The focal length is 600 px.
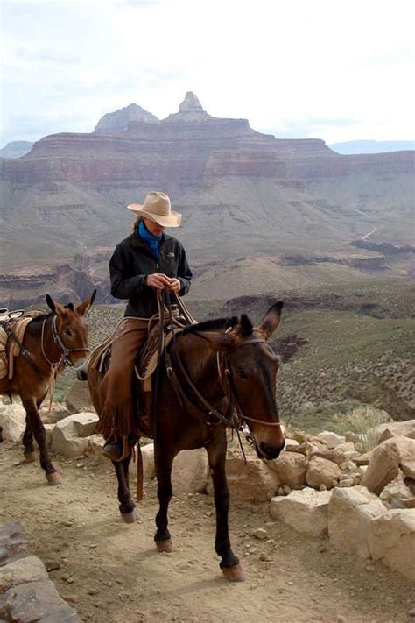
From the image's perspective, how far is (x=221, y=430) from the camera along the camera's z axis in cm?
536

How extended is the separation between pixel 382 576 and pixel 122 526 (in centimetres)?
283

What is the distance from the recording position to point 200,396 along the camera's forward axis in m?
4.98

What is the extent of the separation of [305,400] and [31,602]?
58.5 ft

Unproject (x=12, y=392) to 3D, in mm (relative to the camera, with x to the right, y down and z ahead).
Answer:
(-2790, 1166, 8664)

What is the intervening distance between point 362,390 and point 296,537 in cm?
1637

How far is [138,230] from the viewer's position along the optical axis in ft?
18.9

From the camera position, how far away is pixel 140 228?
5793 mm

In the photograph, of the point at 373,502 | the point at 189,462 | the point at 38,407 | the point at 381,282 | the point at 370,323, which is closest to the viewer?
the point at 373,502

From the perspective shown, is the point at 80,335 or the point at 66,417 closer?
the point at 80,335

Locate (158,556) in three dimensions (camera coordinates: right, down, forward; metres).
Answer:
(-0.46, 2.33, 5.75)

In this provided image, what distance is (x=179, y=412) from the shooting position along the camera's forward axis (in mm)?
5250

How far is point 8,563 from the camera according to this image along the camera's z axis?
511 cm

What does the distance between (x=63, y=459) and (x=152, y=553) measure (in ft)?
10.8

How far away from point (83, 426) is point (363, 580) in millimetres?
4985

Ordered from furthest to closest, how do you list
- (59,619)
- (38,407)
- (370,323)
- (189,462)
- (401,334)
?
(370,323), (401,334), (38,407), (189,462), (59,619)

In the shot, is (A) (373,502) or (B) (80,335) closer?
(A) (373,502)

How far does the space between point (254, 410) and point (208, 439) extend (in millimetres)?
968

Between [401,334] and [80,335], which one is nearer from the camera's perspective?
[80,335]

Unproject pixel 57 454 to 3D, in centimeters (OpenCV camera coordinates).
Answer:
(-221, 210, 891)

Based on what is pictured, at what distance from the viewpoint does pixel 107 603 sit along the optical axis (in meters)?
4.98

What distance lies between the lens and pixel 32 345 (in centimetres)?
844

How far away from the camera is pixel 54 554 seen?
234 inches
